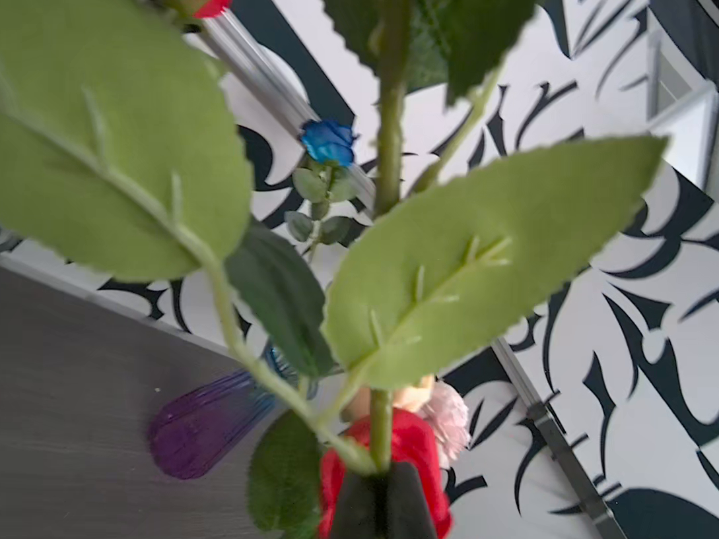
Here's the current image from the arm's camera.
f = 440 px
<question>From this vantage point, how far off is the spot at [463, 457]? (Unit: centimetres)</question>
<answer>87.9cm</answer>
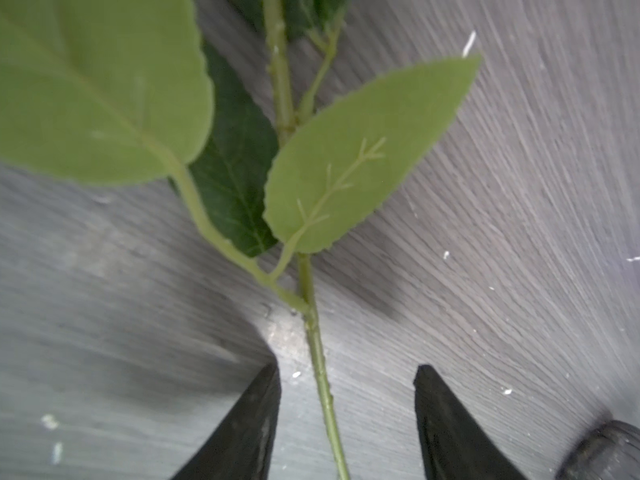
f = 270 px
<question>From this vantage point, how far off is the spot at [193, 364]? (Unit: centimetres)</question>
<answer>9.0cm</answer>
